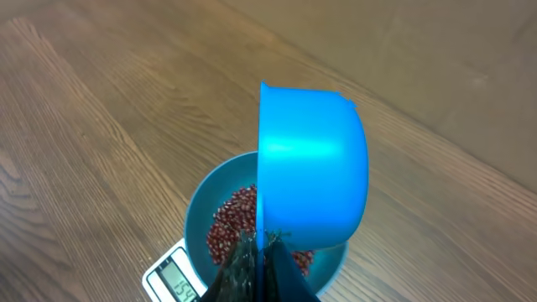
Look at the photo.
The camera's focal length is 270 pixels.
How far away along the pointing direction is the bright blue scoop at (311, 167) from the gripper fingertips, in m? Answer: 0.021 metres.
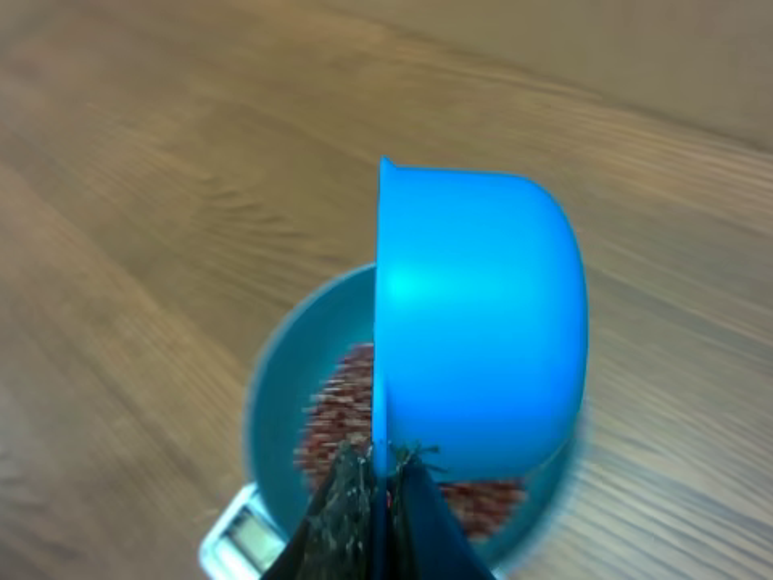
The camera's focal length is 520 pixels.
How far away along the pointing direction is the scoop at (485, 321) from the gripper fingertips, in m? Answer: 0.022 metres.
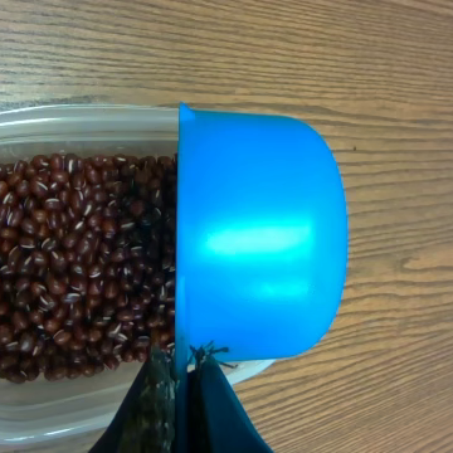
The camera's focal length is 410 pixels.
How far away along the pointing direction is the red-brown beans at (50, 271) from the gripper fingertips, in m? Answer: 0.067 metres.
